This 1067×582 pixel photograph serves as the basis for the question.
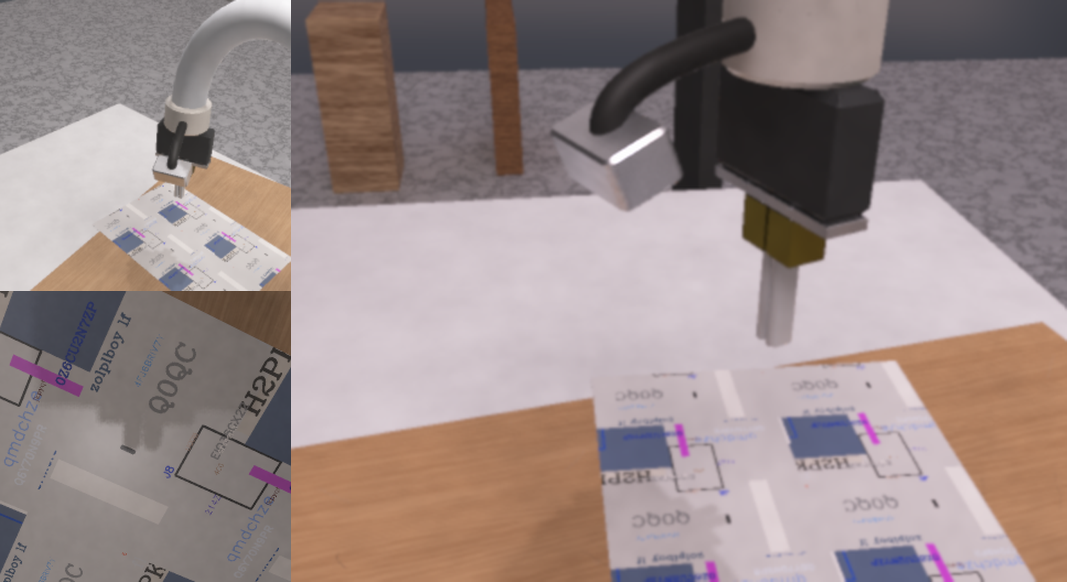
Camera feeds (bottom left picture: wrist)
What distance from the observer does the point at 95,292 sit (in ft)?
0.65

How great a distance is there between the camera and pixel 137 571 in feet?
0.77

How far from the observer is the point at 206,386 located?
212 mm

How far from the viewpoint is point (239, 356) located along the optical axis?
210 millimetres

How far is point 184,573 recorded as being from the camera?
0.24 metres

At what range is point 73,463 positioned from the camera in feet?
0.71
